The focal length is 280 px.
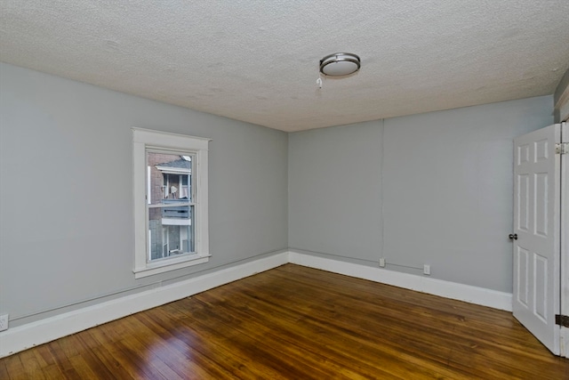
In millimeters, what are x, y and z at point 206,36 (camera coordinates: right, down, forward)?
(-534, -1050, 1898)

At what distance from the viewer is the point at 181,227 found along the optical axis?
150 inches

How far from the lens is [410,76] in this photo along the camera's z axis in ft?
8.43

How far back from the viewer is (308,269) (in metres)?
4.96

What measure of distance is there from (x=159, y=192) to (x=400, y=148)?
343 centimetres

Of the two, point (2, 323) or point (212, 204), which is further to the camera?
point (212, 204)

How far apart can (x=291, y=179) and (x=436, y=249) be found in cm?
274

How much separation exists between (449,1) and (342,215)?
3531 mm

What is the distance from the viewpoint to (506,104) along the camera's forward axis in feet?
10.9

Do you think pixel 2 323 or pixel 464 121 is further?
pixel 464 121

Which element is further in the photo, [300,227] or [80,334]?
[300,227]

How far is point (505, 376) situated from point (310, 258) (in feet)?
10.5

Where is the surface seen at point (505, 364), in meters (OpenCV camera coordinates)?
(1.83, 1.44, 2.29)

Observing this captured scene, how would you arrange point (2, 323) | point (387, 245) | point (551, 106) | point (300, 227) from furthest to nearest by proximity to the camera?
point (300, 227)
point (387, 245)
point (551, 106)
point (2, 323)

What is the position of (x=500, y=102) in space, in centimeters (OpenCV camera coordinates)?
(261, -105, 334)

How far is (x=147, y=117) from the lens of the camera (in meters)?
3.32

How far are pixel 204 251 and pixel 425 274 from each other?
314 cm

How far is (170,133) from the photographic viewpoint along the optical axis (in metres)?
3.49

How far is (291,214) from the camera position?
5.42 meters

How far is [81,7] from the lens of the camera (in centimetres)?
158

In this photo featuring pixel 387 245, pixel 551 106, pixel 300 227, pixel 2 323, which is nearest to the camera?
pixel 2 323

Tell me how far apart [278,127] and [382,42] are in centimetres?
312

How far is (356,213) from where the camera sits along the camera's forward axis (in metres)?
4.57
